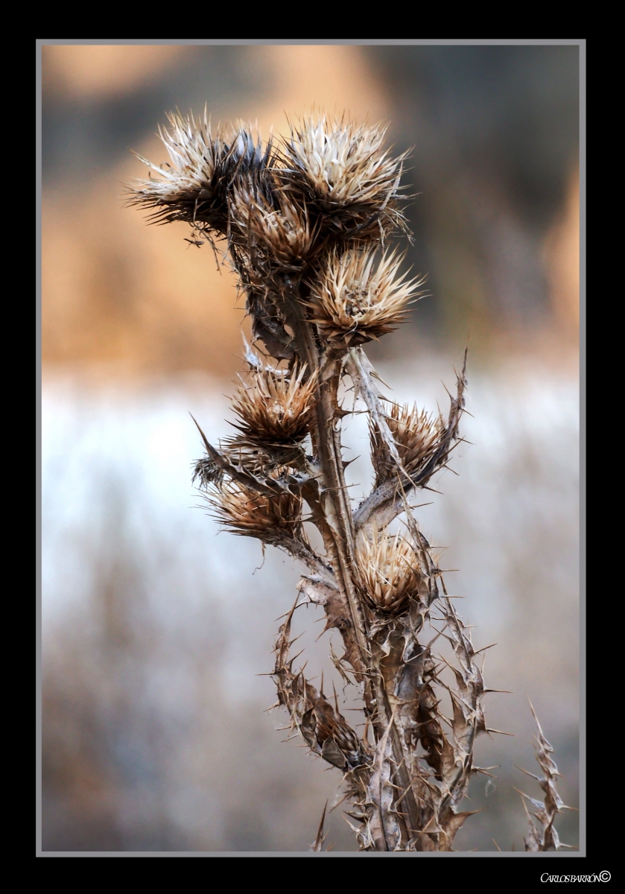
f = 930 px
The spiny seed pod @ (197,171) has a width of 1.5 in.
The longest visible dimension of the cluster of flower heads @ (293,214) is 3.4 in.
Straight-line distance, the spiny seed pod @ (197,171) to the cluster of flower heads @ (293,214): 1.3 in.
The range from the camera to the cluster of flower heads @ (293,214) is 10.5 in.
